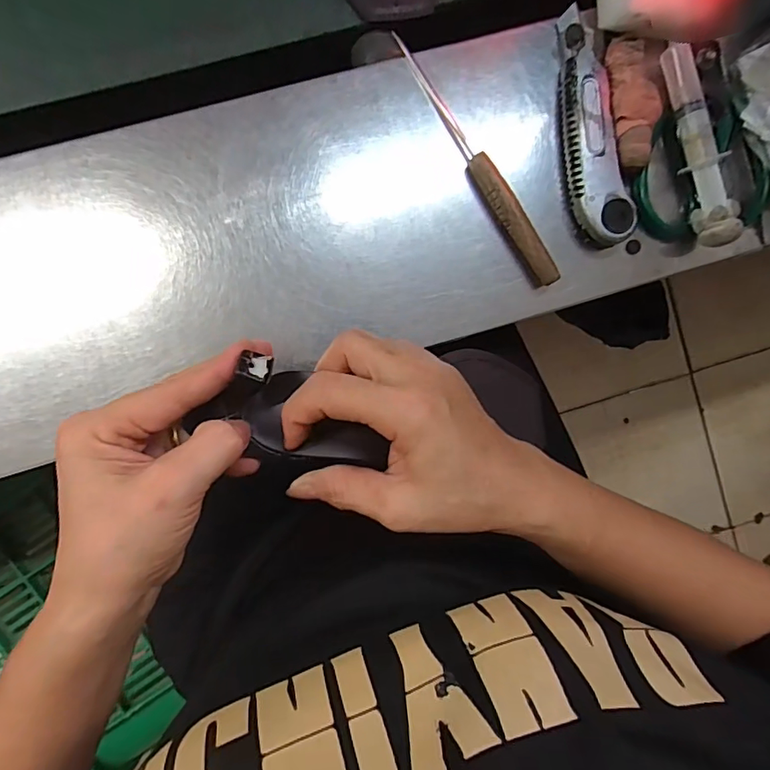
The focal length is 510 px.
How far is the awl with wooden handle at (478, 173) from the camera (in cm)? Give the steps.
Edges: (393, 31), (547, 286)
Physical span parallel to the image plane ~ 20.6 cm
Span in the image = sqrt((547 - 393)**2 + (286 - 31)**2) = 298 px
Distance = focal length * physical span / span in the image = 510 * 20.6 / 298 = 35.3 cm
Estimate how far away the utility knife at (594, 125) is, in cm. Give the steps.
Edges: (565, 12), (609, 246)
Physical span parallel to the image plane ~ 16.6 cm
Span in the image = sqrt((609 - 565)**2 + (246 - 12)**2) = 238 px
Distance = focal length * physical span / span in the image = 510 * 16.6 / 238 = 35.6 cm
